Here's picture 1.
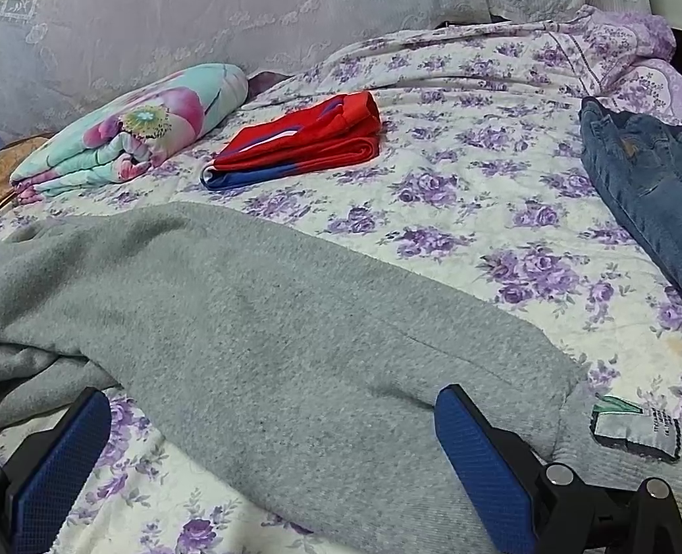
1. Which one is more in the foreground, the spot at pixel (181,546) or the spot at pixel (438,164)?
In the depth comparison of the spot at pixel (181,546) and the spot at pixel (438,164), the closer one is the spot at pixel (181,546).
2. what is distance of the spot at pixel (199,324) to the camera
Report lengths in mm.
From the viewpoint of this photo, the spot at pixel (199,324) is 217 mm away.
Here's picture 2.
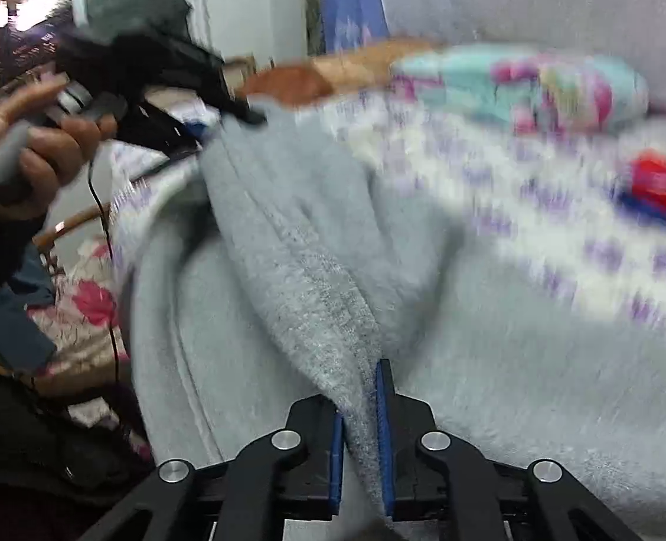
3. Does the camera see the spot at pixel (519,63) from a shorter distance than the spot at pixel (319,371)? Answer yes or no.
no
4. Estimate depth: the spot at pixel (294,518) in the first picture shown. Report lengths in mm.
From where the picture was taken, the spot at pixel (294,518) in the first picture shown is about 134 mm away.
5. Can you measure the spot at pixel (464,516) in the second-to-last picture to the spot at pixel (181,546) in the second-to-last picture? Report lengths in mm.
The spot at pixel (464,516) in the second-to-last picture and the spot at pixel (181,546) in the second-to-last picture sit about 113 mm from each other.
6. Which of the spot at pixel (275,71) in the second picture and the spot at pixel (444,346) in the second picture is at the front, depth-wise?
Looking at the spot at pixel (275,71) in the second picture and the spot at pixel (444,346) in the second picture, the camera sits closer to the spot at pixel (444,346) in the second picture.
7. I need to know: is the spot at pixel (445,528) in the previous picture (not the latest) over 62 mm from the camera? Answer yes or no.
yes
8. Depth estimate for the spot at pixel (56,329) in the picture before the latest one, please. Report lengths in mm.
The spot at pixel (56,329) in the picture before the latest one sits 246 mm from the camera.
